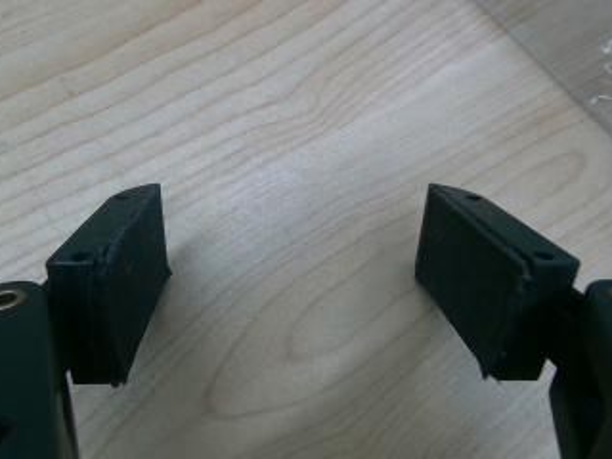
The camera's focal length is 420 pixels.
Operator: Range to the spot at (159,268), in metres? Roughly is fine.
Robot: 0.09 metres
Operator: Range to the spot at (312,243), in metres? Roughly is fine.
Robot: 0.11 metres
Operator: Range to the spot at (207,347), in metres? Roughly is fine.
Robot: 0.10 metres
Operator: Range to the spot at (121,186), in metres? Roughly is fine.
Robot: 0.11 metres
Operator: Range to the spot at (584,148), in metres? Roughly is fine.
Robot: 0.13 metres
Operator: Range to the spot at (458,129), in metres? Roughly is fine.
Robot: 0.13 metres
